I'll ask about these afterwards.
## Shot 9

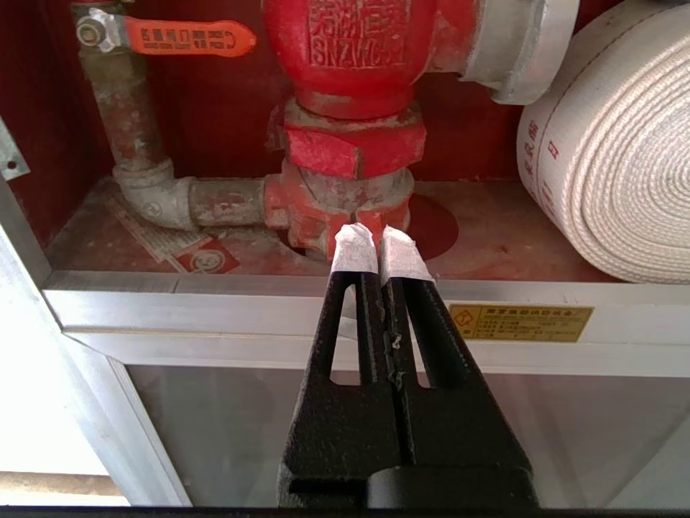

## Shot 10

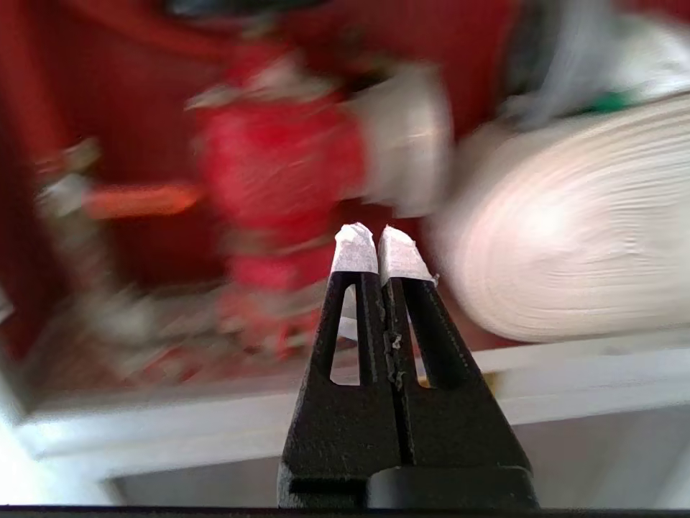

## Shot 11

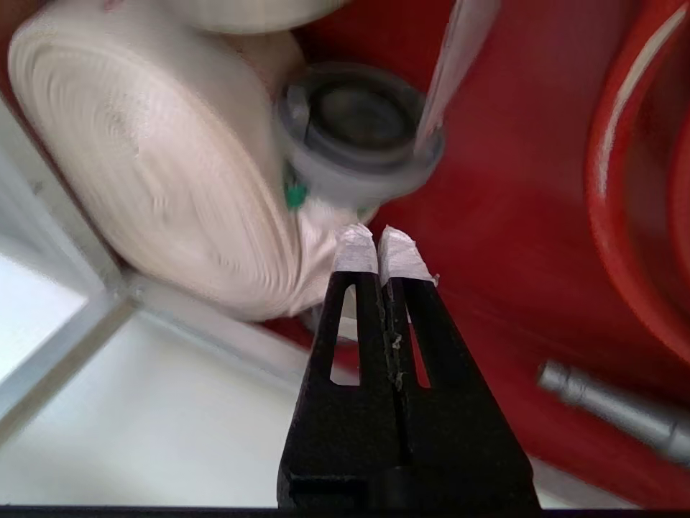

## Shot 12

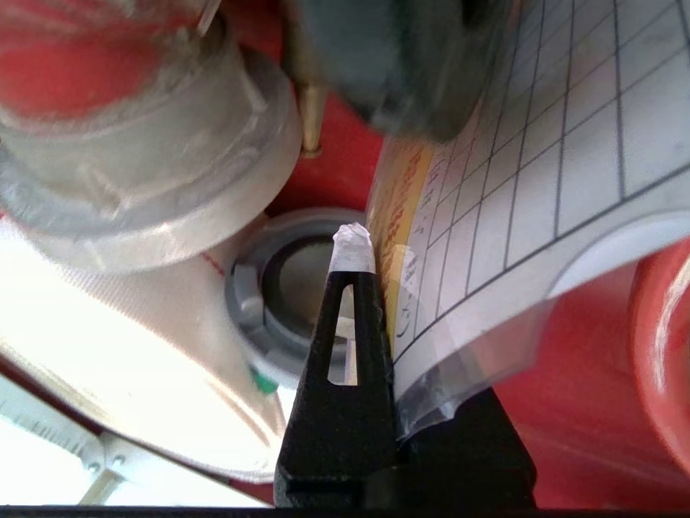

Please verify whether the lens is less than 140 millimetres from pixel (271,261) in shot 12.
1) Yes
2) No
2
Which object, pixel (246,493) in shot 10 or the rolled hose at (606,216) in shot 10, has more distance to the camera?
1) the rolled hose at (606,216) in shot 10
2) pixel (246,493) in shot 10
2
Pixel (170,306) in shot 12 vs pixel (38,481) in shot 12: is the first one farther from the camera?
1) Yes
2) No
2
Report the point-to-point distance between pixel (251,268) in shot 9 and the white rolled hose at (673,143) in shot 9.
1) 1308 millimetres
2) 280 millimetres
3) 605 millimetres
2
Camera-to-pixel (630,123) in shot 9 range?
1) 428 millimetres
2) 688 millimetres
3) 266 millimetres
3
